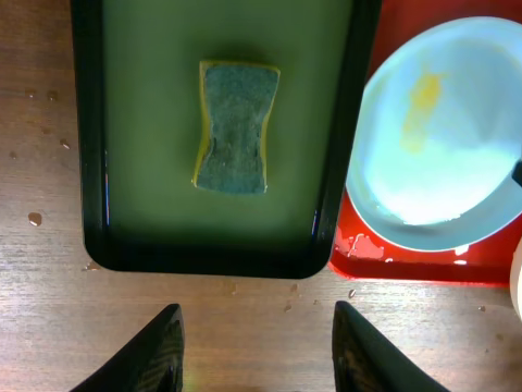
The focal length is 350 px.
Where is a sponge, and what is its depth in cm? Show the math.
Pixel: (239, 85)
Endpoints: (231, 193), (240, 64)
Size in the image = √((240 - 231)² + (193 - 64)²) = 129 px
Real size ≈ 9.2 cm
Distance from the camera = focal length × real size / size in the image = 350 × 9.2 / 129 = 25.0 cm
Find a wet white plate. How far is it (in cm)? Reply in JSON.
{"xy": [467, 103], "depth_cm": 28.7}
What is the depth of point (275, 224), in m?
0.30
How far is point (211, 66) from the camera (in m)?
0.24
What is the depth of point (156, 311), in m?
0.33
